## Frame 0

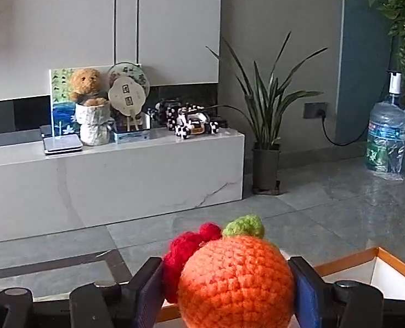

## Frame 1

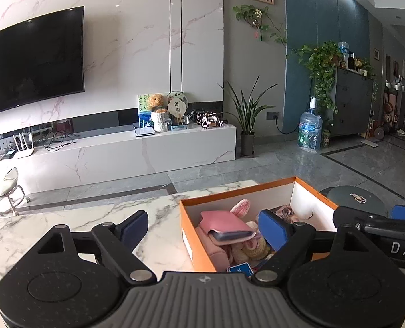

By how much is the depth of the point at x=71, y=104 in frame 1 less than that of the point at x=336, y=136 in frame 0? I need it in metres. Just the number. 0.88
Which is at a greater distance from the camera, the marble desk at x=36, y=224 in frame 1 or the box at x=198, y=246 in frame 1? marble desk
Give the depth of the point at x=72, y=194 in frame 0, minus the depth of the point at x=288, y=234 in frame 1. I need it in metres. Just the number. 1.36
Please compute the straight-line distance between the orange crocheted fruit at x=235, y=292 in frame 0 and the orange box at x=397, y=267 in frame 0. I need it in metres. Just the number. 0.36
